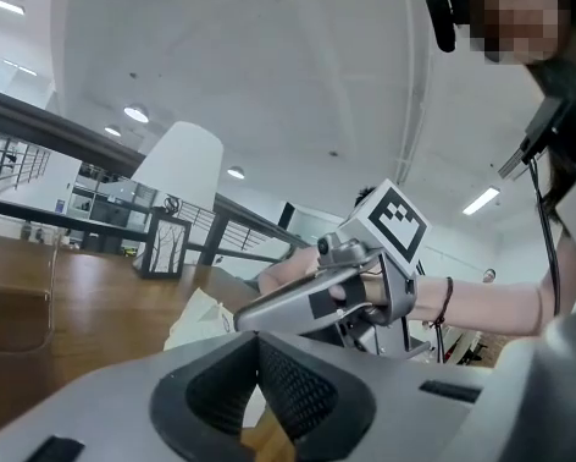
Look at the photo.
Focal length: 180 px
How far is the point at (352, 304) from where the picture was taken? 14.5 cm
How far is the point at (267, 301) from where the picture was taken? 14.1 cm
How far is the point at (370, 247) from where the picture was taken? 15.1 cm
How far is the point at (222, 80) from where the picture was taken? 258.8 cm
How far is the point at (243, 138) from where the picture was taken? 416.4 cm
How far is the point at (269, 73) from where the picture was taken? 241.2 cm
